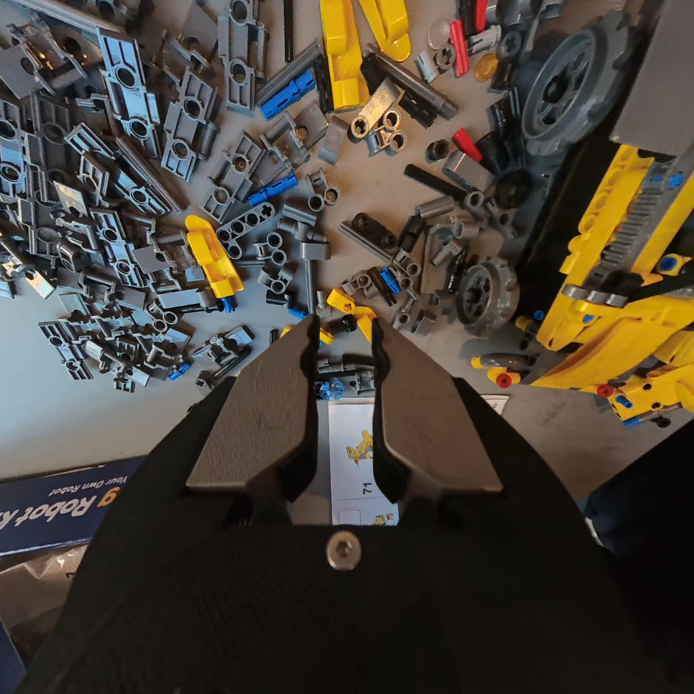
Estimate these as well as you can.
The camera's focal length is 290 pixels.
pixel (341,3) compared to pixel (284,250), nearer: pixel (341,3)
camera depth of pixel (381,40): 112 millimeters
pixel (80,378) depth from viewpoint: 172 millimeters
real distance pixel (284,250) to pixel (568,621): 153 millimeters
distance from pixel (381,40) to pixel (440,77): 27 millimeters
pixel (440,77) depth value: 119 millimeters
